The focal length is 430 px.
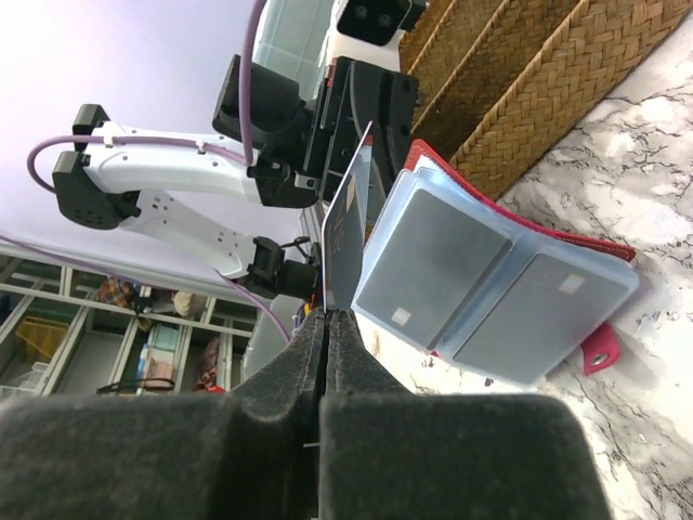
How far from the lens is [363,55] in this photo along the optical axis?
0.305 meters

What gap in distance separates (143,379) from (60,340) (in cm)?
62.1

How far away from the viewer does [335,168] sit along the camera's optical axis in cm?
30.5

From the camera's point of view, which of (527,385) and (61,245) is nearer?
(527,385)

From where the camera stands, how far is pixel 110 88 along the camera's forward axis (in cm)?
78.1

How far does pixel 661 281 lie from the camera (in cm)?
22.0

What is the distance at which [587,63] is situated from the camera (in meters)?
0.256

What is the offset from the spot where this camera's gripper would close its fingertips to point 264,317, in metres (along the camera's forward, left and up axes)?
(0.968, 0.218, -0.124)

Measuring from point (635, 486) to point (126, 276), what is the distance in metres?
0.988

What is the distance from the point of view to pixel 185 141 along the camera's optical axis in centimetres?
43.1

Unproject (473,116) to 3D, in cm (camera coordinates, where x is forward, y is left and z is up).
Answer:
(38.3, -11.2, 13.3)

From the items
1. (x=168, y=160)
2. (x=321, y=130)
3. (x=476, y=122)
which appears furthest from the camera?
(x=168, y=160)

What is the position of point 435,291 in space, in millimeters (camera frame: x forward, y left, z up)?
(232, -47, -16)

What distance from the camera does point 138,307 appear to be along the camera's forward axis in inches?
104.18

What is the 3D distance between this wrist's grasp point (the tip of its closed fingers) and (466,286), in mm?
102

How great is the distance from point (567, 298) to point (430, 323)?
7.3 cm

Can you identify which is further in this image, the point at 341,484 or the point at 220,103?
the point at 220,103

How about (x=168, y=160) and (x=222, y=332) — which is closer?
(x=168, y=160)

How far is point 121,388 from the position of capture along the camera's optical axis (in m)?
2.334

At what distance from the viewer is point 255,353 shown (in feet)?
3.703

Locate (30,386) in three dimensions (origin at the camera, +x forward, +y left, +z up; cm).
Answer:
(229.1, 174.4, -67.2)

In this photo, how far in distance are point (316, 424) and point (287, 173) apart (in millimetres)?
392

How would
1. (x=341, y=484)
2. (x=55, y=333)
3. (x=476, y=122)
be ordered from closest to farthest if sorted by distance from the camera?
(x=341, y=484) → (x=476, y=122) → (x=55, y=333)

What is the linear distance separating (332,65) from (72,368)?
2.903m

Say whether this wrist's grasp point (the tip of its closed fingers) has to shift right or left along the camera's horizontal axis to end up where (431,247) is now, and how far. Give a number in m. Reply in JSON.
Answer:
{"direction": "right", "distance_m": 0.048}

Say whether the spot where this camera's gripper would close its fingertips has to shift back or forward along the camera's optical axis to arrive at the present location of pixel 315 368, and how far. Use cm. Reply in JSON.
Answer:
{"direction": "back", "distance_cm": 5.7}

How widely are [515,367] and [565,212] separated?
11.5cm
